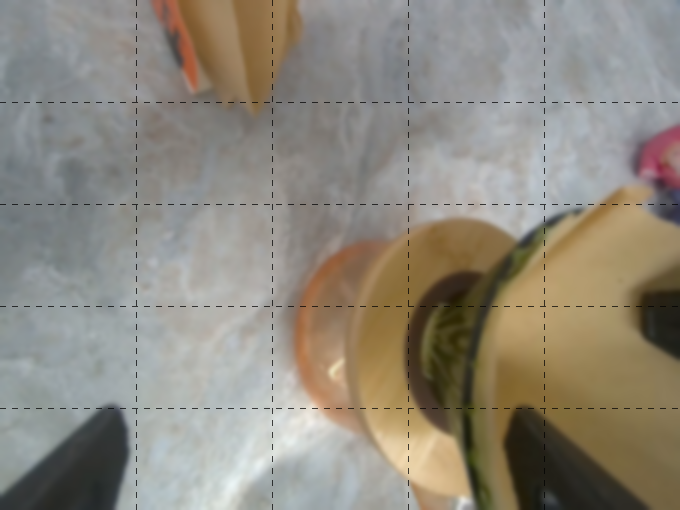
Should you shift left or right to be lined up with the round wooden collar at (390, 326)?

right

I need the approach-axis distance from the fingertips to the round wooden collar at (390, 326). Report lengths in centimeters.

5

